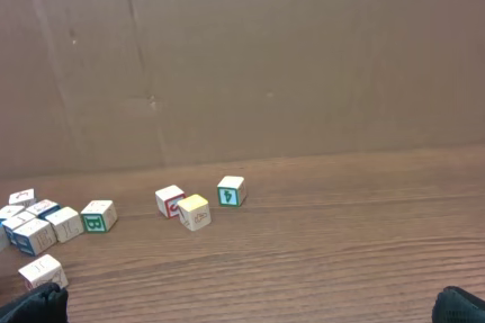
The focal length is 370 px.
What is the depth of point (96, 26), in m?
0.541
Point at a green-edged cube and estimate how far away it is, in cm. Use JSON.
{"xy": [232, 186], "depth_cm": 49.0}
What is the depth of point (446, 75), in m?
0.577
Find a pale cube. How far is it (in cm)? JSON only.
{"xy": [64, 220], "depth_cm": 44.8}
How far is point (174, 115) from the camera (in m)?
0.604
